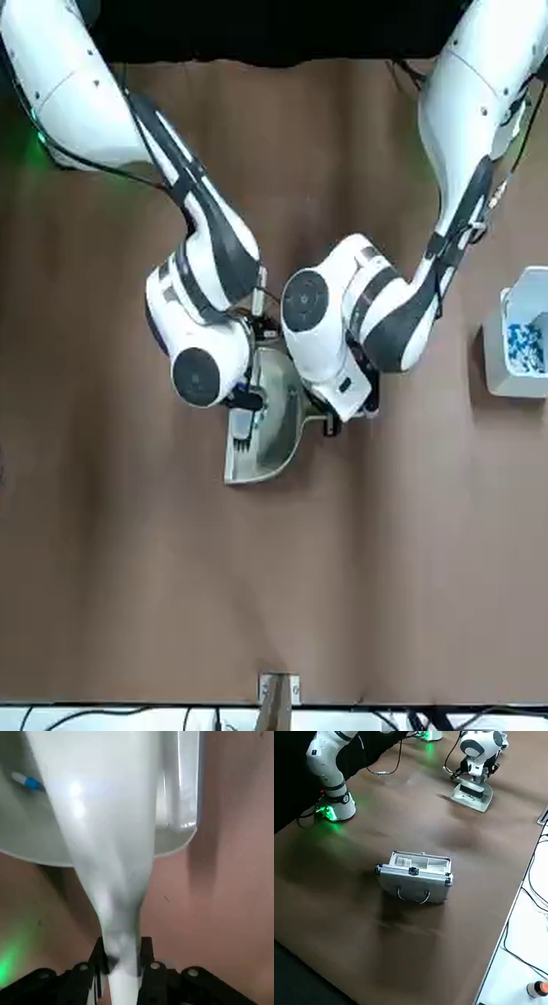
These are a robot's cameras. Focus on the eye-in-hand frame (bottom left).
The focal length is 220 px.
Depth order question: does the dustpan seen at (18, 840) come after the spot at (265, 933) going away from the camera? No.
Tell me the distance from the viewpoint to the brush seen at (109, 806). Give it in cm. Around 9.8 centimeters.
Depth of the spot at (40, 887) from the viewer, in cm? Around 28.0 centimeters.
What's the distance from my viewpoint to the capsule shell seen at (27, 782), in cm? Around 17.6 centimeters.
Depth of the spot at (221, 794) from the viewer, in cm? Around 18.0 centimeters.
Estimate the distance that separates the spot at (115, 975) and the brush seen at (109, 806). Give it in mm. Around 103 millimeters.
